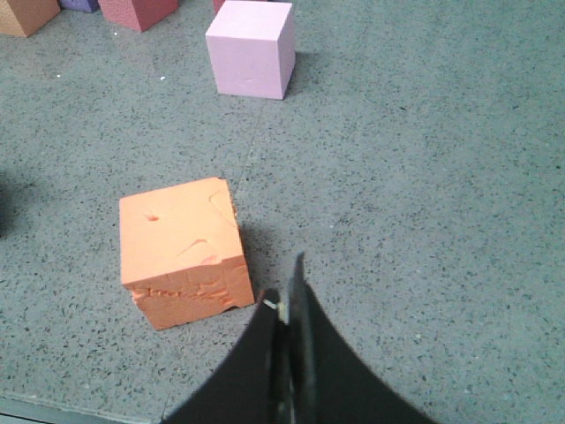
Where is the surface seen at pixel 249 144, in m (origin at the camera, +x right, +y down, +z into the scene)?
(-0.026, -0.048, 0.366)

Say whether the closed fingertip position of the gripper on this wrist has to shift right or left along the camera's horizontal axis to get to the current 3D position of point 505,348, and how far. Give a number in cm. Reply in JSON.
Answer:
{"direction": "right", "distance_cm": 12.5}

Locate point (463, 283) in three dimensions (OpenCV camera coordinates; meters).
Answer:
(0.115, 0.052, 0.275)

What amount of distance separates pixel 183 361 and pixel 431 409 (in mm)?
139

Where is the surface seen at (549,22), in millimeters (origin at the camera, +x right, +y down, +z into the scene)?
(282, -187, 457)

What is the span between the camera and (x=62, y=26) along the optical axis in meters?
0.506

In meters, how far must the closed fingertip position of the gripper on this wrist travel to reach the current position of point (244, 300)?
0.155

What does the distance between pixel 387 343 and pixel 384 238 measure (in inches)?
2.88

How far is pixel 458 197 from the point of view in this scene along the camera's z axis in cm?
31.8

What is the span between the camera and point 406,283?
277mm

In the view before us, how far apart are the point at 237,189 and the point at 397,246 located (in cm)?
12.6

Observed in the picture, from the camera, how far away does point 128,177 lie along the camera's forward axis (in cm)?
35.0

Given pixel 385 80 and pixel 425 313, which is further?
pixel 385 80

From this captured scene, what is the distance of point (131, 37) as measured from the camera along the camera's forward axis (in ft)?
1.587

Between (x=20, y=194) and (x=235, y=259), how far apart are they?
217 millimetres

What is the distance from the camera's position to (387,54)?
437 mm

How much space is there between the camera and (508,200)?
12.37 inches

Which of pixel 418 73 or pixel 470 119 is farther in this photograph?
pixel 418 73

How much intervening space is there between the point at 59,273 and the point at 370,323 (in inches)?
8.20

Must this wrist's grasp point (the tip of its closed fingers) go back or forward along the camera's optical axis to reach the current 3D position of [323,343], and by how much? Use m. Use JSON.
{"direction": "back", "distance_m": 0.032}

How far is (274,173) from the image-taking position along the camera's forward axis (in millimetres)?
344

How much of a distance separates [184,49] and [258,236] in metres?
0.257

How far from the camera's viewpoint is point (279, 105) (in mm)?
396

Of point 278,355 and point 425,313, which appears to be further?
point 425,313

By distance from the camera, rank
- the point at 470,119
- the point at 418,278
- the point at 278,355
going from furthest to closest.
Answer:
the point at 470,119
the point at 418,278
the point at 278,355

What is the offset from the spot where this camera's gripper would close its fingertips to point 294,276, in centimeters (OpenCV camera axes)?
(0.1, -1.2, 0.2)

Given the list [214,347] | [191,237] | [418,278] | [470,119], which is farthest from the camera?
[470,119]
